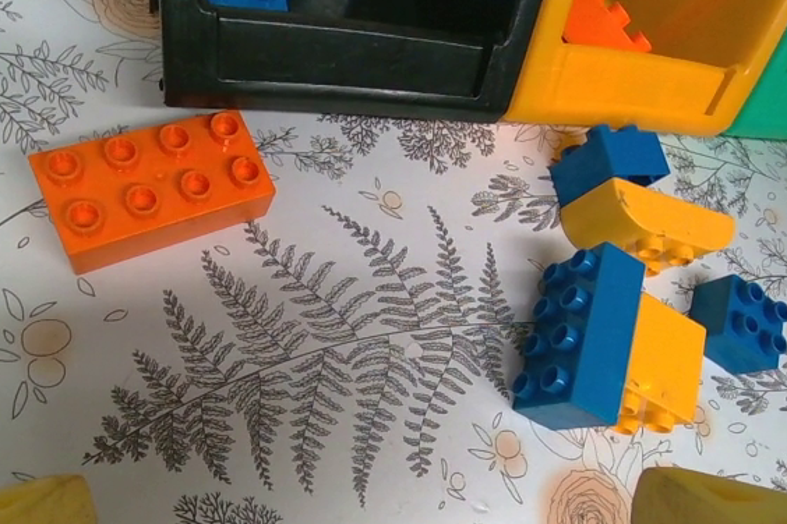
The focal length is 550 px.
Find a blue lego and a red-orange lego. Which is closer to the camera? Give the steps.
Blue lego: pixel (568, 386), depth ~ 17.7 cm
Red-orange lego: pixel (129, 195), depth ~ 15.2 cm
Compare the depths: 15.2 < 17.7
Closer: red-orange lego
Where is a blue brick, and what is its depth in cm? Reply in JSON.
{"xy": [628, 153], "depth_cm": 21.4}
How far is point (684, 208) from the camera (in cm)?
21.5
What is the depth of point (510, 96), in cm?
19.4
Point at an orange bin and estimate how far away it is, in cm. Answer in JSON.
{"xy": [715, 18], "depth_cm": 23.4}
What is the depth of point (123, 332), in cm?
16.3
